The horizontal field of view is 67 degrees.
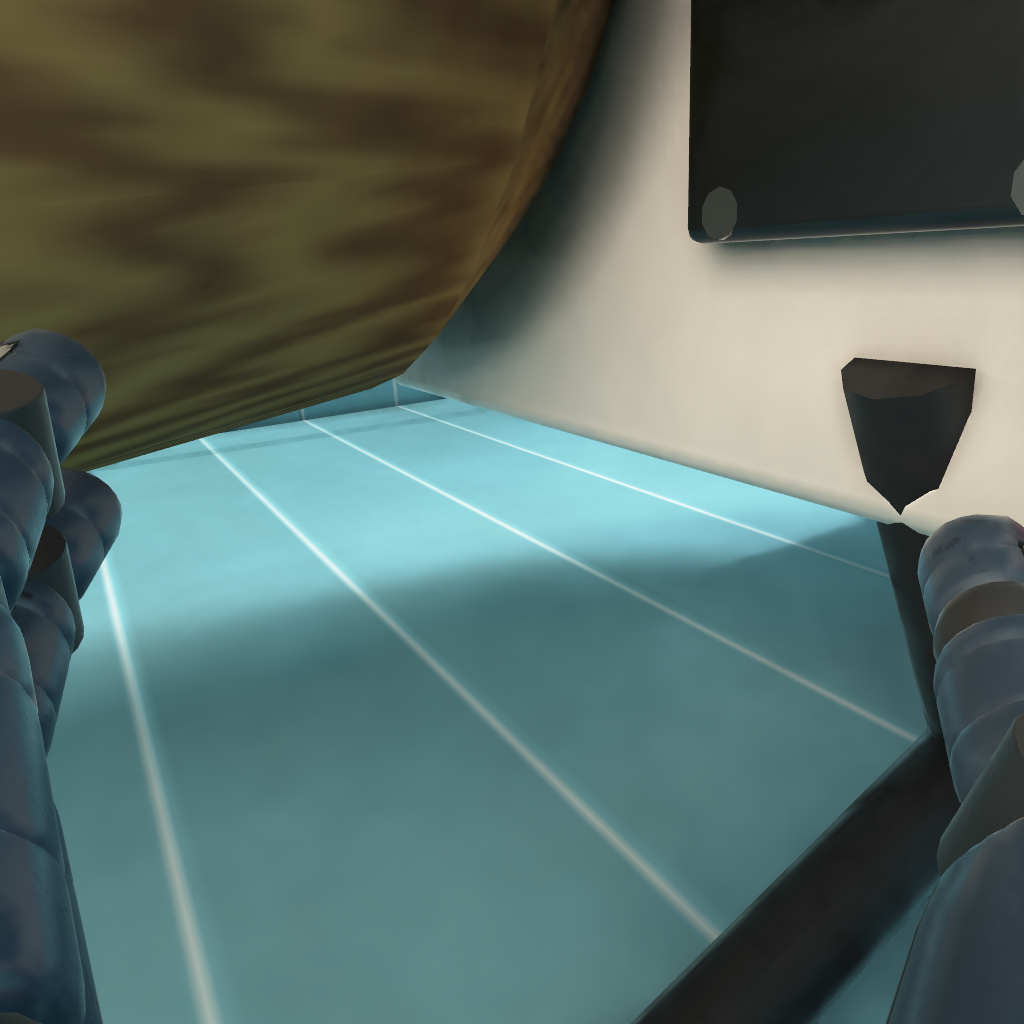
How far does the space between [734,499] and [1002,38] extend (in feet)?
2.782

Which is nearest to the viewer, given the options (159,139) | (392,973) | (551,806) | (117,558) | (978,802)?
(978,802)

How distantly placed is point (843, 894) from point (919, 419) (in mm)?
185

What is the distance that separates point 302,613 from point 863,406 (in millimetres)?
612

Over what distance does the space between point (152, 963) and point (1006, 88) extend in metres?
0.481

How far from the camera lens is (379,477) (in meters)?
1.216

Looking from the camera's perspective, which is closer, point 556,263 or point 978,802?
point 978,802

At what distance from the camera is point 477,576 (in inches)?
32.28

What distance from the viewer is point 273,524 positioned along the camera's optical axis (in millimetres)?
1024

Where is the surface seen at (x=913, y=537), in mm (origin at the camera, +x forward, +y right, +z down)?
(270, 139, 9)

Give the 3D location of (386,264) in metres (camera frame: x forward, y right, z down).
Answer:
(0.310, -0.050, -0.098)

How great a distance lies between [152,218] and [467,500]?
845 mm

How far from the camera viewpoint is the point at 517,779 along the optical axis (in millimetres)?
500

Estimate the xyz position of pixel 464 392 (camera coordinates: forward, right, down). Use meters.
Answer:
(0.536, -0.033, -0.082)

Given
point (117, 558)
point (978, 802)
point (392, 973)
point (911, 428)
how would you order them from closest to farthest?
point (978, 802) → point (911, 428) → point (392, 973) → point (117, 558)

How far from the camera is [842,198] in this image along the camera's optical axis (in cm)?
23.6

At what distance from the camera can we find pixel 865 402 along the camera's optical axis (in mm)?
248

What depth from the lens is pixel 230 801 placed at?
1.626 ft

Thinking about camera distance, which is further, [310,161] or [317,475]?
[317,475]

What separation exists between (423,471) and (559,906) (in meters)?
0.892

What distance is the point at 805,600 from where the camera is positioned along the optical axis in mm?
722

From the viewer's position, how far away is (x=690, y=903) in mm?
399

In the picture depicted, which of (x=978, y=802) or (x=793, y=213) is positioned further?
(x=793, y=213)
